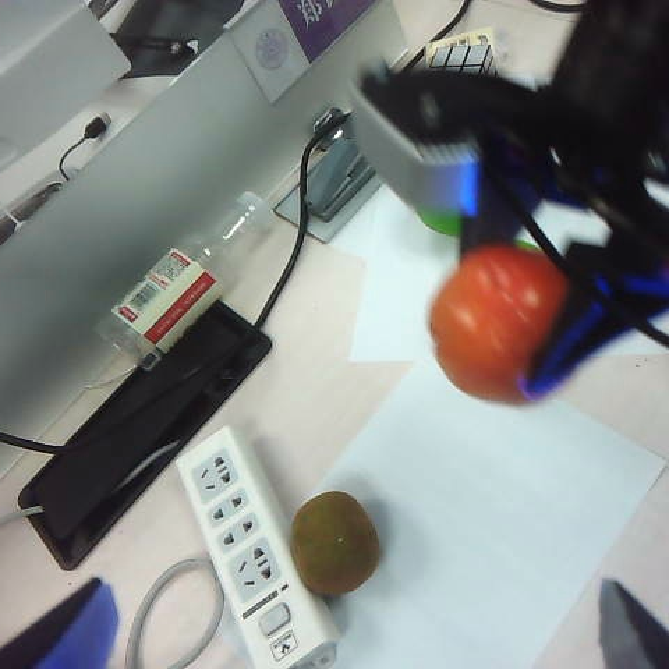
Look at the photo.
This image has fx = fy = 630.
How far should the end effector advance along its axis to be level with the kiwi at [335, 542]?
248 millimeters.
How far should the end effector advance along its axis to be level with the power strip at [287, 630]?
217 millimeters.
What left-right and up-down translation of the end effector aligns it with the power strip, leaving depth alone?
Left 79 millimeters and down 307 millimeters.
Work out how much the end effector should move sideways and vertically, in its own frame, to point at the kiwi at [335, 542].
Left 47 millimeters and down 257 millimeters.
